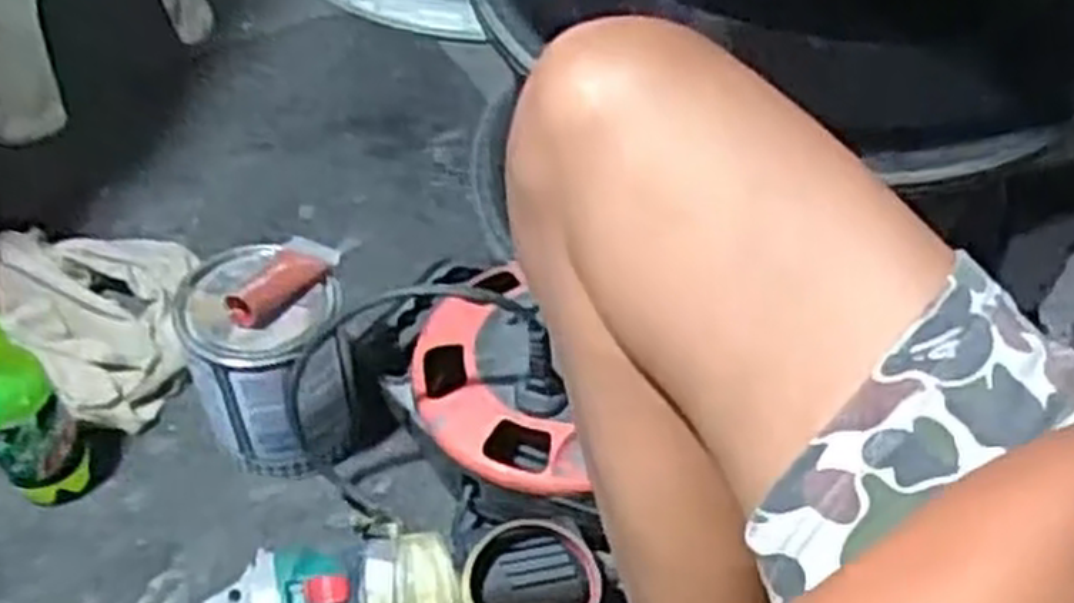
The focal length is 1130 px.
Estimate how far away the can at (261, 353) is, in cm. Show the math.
Opposite edges: (263, 242), (263, 475)
Physical span ≈ 16.2 cm
Span in pixels = 475 - 242 = 233 px
Depth = focal length · physical span / span in pixels = 1130 · 16.2 / 233 = 78.6 cm
